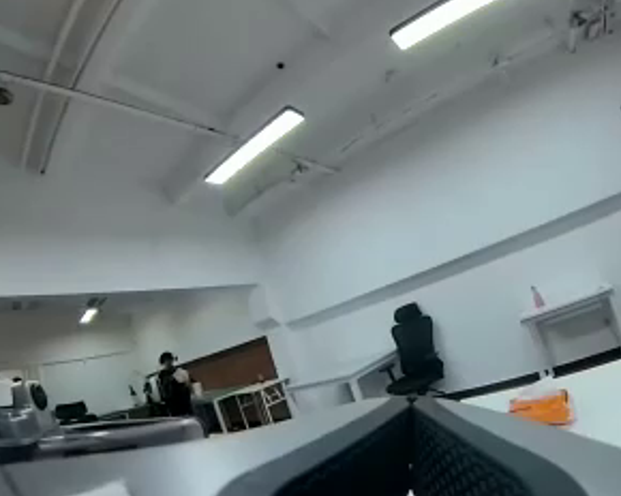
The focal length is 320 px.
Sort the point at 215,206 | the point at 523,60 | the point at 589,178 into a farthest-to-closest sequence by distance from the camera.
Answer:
the point at 215,206
the point at 523,60
the point at 589,178

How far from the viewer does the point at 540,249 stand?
219.8 centimetres

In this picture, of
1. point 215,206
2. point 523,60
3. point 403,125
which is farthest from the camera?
point 215,206

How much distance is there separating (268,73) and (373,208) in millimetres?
1599

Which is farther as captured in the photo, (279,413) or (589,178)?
(279,413)

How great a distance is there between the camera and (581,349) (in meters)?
1.941

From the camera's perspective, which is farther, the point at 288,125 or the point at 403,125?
the point at 403,125

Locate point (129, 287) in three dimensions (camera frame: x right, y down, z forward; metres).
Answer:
(-1.739, 0.364, 3.113)

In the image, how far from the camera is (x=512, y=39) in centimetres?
200.6

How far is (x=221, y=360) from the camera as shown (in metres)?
5.073

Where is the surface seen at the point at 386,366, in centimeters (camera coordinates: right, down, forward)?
(67.6, 114.0, 291.2)

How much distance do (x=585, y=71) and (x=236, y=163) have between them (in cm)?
302.8

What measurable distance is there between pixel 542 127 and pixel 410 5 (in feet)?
4.820

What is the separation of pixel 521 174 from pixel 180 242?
11.413 feet

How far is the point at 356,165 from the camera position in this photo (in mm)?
3401

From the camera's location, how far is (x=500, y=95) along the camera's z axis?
7.736ft

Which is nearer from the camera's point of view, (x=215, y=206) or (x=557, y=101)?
(x=557, y=101)

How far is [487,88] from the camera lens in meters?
2.437

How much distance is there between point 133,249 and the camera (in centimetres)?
325.8

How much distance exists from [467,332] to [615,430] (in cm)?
250.4

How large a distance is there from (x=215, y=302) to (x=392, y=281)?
10.074 ft

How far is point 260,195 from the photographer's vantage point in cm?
389.0

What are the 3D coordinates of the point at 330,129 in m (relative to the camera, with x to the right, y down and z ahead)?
(0.162, -1.166, 3.116)
